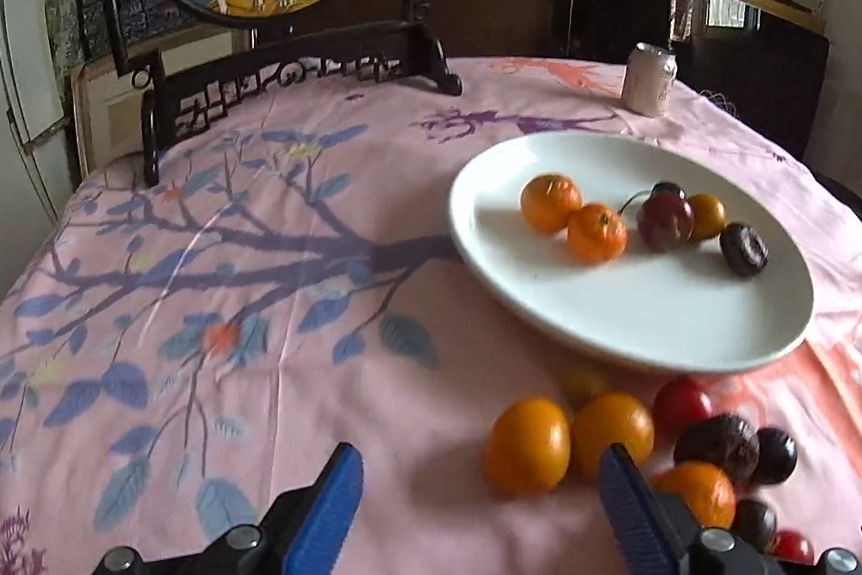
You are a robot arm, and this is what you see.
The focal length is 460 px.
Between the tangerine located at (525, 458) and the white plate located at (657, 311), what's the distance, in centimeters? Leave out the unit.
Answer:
13.9
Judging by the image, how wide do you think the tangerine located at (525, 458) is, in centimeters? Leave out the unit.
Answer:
3.3
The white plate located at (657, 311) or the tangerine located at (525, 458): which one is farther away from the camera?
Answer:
white plate
